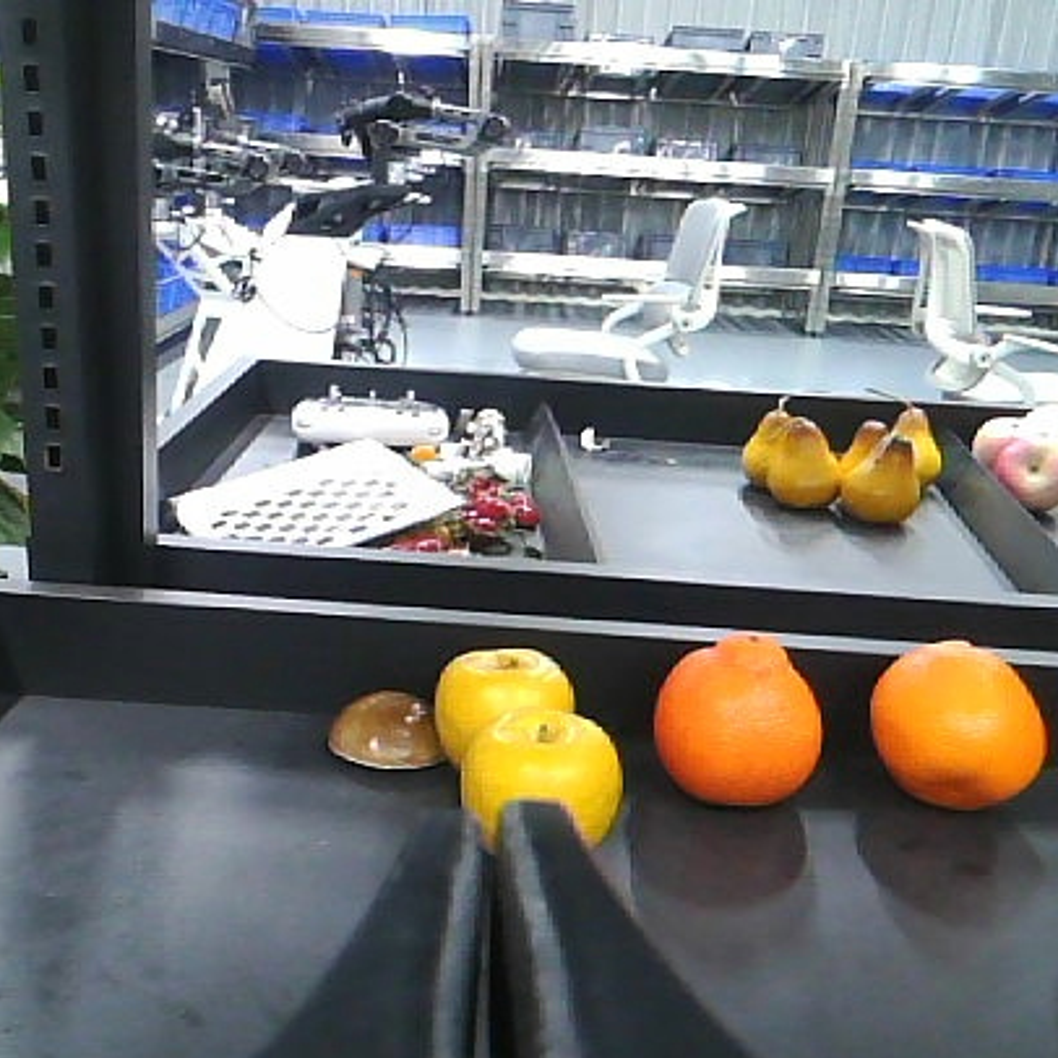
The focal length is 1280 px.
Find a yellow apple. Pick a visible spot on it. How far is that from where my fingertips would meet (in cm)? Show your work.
Where the fingertips would meet: at (500, 895), depth ≈ 12.0 cm
Yellow apple: at (540, 775), depth ≈ 63.6 cm
Forward = object depth - fingertip depth = 63.6 - 12.0 = 51.6 cm
Right of the fingertips ≈ 2.1 cm
Down from the fingertips ≈ 7.0 cm
Distance = √(forward² + right² + down²) = √(51.6² + 2.1² + 7.0²) = 52.1 cm
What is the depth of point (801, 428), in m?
1.34
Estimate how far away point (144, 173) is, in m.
0.79
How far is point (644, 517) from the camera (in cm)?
127.6
